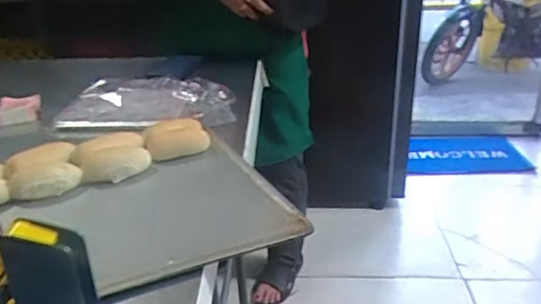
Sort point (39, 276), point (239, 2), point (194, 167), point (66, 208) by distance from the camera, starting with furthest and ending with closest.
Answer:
point (239, 2), point (194, 167), point (66, 208), point (39, 276)

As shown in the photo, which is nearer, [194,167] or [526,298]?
[194,167]

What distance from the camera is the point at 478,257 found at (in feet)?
5.310

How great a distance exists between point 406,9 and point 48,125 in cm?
122.1

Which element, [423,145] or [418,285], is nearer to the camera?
[418,285]

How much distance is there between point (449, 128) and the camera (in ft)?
7.907

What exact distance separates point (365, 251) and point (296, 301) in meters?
0.275

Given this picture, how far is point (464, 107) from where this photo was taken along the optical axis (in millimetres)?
2782

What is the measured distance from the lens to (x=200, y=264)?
1.645 feet

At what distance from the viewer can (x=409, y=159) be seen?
2.153 m

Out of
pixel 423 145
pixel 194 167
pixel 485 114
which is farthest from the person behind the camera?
pixel 485 114

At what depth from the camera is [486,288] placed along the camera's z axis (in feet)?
5.054

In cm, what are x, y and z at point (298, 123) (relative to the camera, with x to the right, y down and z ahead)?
(6.3, -6.5, 121.7)

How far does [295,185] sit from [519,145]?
4.167 ft

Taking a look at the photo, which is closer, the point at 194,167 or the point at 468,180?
the point at 194,167

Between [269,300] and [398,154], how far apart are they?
0.879 meters

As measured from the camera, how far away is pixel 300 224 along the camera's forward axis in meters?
0.562

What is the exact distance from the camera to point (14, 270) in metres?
0.304

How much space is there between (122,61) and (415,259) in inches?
40.40

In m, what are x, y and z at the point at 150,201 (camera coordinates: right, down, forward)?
(-0.149, 0.062, 0.666)

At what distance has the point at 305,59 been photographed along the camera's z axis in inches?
49.12

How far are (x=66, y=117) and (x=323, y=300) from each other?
0.988 meters

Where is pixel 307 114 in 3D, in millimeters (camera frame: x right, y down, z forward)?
(87, -89, 1255)
